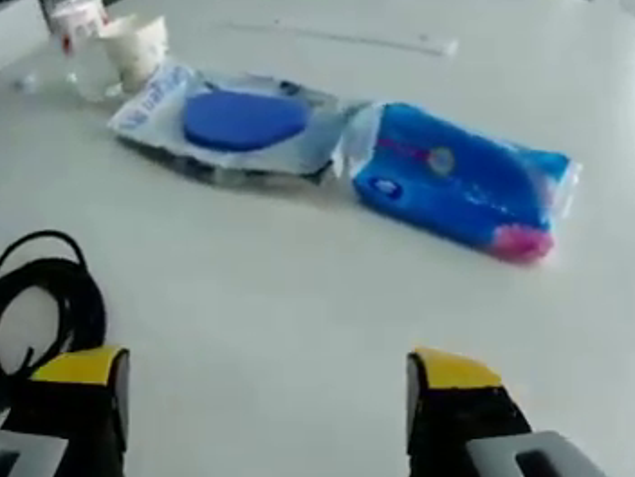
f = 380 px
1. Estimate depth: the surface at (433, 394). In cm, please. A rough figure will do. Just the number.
8
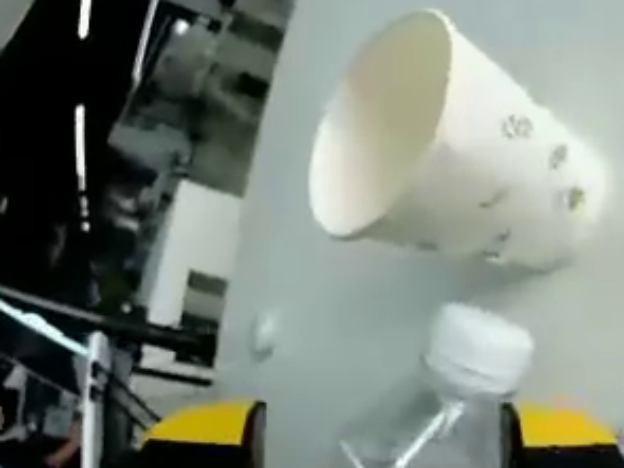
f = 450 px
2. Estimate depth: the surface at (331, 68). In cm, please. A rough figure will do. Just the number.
44
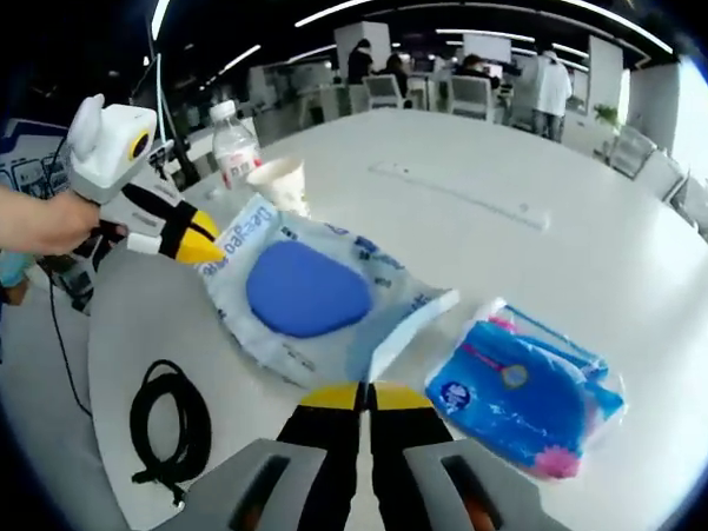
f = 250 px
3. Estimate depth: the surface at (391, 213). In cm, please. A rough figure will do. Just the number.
30
